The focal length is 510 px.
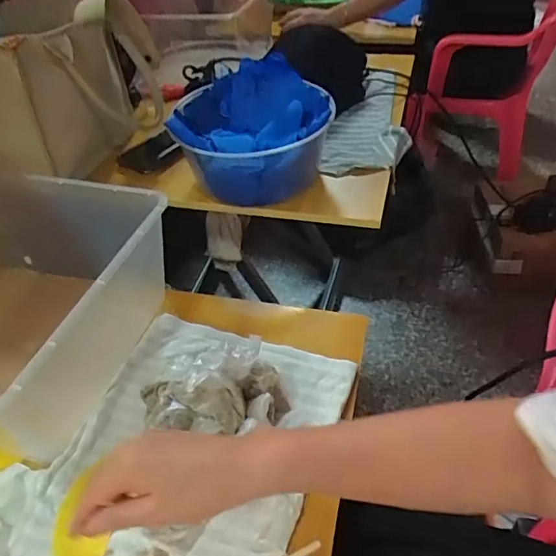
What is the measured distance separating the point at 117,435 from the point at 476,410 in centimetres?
34.4

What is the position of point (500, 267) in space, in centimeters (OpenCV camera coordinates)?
(55.5, -2.7, 126.4)

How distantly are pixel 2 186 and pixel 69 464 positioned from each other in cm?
39.4

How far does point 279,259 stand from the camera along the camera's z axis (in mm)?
1431

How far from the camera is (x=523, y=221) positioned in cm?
124.2

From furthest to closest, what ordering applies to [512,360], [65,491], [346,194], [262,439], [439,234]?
[439,234] > [512,360] > [346,194] > [65,491] > [262,439]

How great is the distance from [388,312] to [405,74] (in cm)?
56.2

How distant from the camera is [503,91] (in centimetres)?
155.5

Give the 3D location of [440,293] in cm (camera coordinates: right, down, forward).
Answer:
(44.0, 4.3, 136.8)

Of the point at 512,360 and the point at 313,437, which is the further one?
the point at 512,360

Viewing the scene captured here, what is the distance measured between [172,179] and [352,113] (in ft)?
1.14

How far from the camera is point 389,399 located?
3.601 feet

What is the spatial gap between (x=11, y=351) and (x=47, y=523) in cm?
24.5

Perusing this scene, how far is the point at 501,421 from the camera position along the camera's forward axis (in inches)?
14.24

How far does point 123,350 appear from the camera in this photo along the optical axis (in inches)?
24.68

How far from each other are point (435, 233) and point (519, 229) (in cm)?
19.9

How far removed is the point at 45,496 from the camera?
0.47 m

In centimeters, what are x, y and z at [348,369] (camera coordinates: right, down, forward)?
(7.6, 9.8, 54.8)

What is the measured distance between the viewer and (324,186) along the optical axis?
0.74 meters

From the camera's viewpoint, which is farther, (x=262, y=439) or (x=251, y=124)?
(x=251, y=124)

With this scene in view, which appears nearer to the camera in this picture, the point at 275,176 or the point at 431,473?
the point at 431,473

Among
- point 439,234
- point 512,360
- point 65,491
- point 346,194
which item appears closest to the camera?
point 65,491

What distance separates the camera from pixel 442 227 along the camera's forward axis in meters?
1.32
